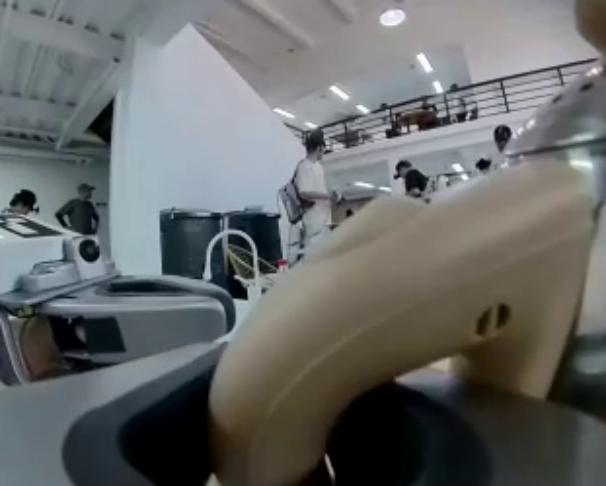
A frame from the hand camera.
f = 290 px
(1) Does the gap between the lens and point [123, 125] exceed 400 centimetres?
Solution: nope
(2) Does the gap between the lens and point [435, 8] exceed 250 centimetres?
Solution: yep
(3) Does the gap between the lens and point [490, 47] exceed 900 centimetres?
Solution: nope
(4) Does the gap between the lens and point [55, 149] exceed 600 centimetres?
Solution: nope
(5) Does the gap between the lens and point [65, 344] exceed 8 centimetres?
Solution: yep
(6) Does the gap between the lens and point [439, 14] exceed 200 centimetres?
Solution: yep
